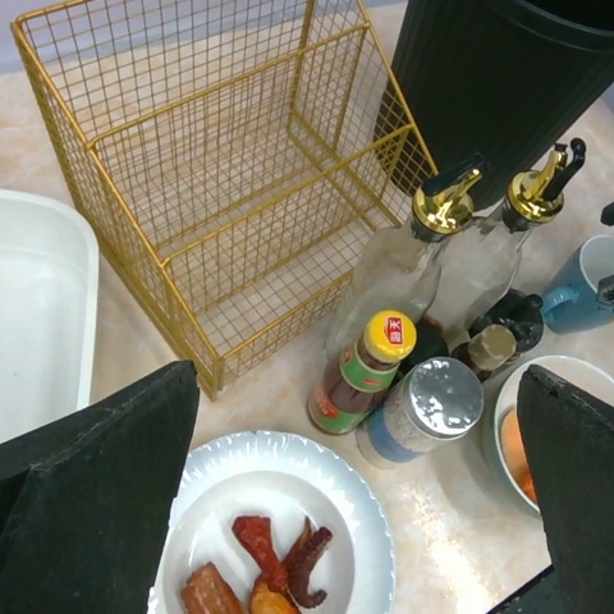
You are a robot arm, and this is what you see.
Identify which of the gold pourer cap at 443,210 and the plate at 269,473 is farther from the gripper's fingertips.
the plate
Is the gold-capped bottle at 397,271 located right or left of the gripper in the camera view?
right
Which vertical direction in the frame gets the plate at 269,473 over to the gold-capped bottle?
up
